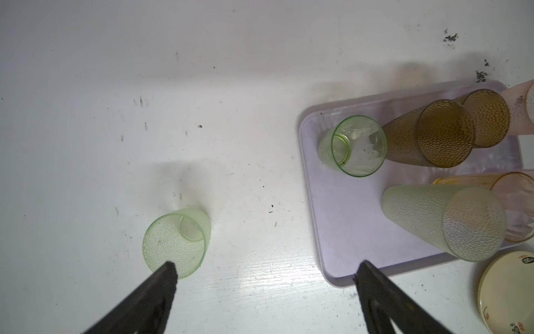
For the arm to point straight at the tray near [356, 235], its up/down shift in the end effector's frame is 15.5 centimetres down.
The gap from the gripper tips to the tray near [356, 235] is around 27.5 centimetres.
